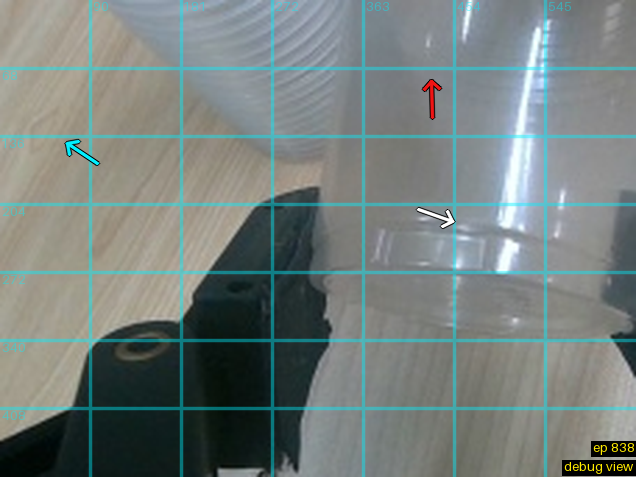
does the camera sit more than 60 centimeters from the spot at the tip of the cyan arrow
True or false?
false

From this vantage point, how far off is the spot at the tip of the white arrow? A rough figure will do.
approx. 7 centimeters

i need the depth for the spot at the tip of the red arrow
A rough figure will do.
approx. 8 centimeters

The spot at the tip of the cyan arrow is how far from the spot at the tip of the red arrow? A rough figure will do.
approx. 23 centimeters

